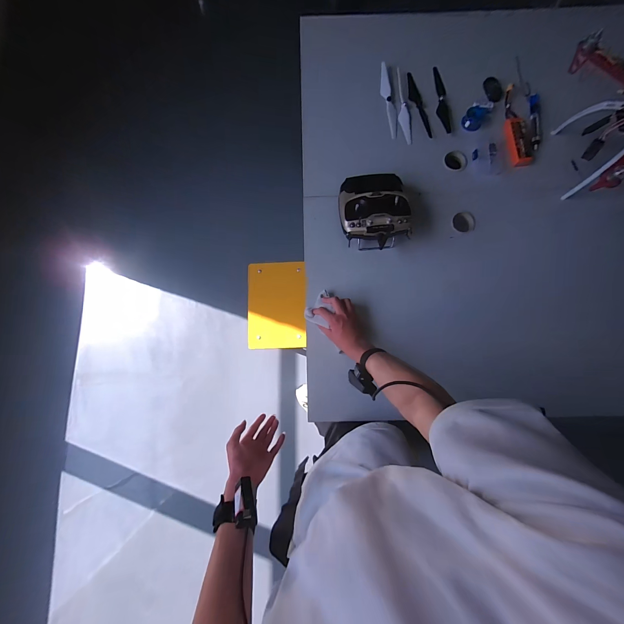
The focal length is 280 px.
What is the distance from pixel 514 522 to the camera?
18.1 cm

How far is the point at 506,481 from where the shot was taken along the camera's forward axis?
21.3 cm

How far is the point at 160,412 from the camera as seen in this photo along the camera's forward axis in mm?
1503

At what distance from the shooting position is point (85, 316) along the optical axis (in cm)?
153.4

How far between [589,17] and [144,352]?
1.966 meters

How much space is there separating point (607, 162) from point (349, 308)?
0.731 m

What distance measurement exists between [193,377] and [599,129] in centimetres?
176.8

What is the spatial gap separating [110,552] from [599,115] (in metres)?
2.457

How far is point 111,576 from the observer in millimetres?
1352

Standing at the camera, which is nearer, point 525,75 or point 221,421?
point 525,75

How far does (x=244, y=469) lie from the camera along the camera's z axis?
552mm

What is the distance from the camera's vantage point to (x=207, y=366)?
1515 millimetres

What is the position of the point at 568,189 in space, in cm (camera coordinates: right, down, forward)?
(72.9, -34.7, 80.6)

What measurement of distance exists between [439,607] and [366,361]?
39.9 cm

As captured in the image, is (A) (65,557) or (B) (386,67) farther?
(A) (65,557)

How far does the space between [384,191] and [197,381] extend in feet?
4.309

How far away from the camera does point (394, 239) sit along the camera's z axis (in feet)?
2.492

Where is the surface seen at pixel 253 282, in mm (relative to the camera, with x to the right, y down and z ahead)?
(-231, -114, 1109)

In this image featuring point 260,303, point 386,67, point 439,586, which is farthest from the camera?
point 260,303

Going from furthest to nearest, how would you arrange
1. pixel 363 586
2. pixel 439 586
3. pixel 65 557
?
pixel 65 557, pixel 363 586, pixel 439 586

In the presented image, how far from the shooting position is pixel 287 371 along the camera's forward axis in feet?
4.729

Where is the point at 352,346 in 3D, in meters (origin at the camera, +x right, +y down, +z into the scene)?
(0.094, 0.081, 0.663)

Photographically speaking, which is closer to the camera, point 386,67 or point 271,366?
point 386,67
